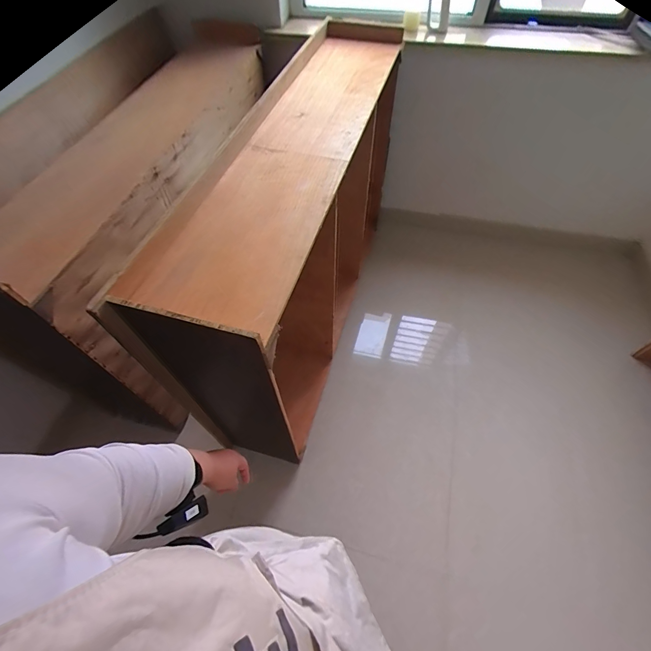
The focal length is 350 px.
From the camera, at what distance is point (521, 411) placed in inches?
86.54

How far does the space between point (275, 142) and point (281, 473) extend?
3.755 feet

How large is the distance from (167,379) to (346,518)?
859 millimetres

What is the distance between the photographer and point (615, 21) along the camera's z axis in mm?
1277

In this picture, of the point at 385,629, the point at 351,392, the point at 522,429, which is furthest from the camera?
the point at 522,429

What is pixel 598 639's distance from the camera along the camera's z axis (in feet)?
3.736

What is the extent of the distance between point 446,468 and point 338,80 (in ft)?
4.825

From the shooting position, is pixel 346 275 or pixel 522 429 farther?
pixel 522 429

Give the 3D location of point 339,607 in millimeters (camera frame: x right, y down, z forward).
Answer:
(16, 336, 416)

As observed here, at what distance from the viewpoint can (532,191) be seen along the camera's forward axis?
1881 mm

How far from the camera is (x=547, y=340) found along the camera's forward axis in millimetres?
2093

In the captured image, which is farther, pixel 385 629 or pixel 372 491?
pixel 372 491

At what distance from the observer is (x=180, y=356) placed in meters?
0.784

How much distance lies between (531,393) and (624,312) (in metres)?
0.666

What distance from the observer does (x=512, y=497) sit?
1360mm

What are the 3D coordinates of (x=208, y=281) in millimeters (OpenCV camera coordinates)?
(-238, -89, 712)

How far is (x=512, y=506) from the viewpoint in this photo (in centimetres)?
133.3

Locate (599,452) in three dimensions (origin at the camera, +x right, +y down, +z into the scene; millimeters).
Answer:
(1426, 661, 1815)

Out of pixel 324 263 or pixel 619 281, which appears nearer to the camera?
pixel 324 263

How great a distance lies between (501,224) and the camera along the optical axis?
2031 mm

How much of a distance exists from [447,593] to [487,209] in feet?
6.057

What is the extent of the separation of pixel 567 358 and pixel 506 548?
49.12 inches

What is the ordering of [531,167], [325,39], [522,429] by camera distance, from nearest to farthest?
[325,39]
[531,167]
[522,429]
